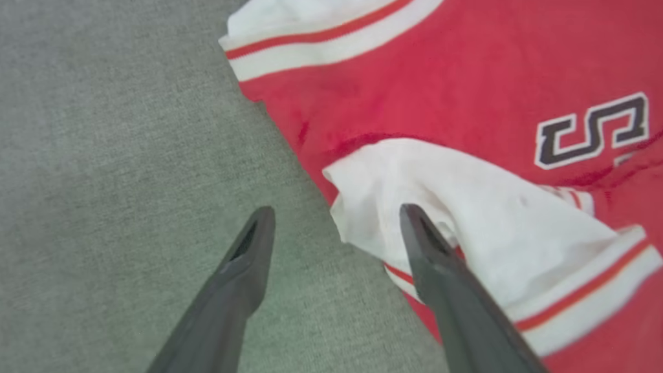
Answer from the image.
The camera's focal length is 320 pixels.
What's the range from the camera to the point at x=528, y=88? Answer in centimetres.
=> It's 14.8 cm away.
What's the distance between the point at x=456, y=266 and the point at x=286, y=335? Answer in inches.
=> About 4.1 in apart.
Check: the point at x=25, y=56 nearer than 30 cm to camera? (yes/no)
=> Yes.
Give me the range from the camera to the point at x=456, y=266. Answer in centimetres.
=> Around 7.7 cm.
